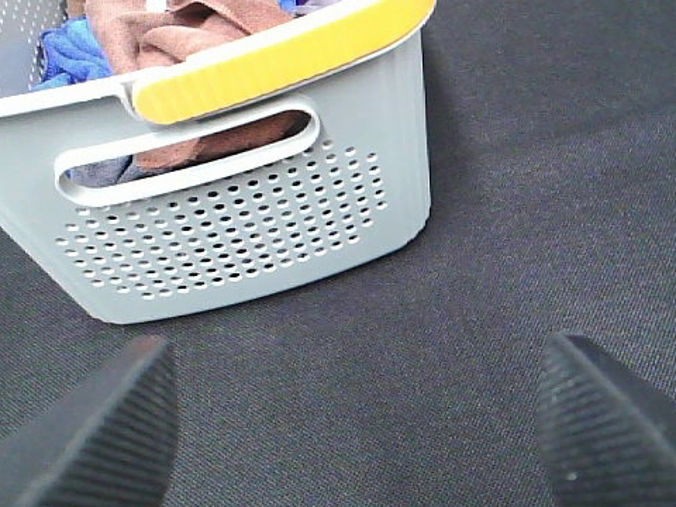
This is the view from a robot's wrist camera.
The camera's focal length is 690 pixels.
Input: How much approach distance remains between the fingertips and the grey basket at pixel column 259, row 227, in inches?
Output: 9.5
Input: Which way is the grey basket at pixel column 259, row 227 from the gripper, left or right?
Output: left
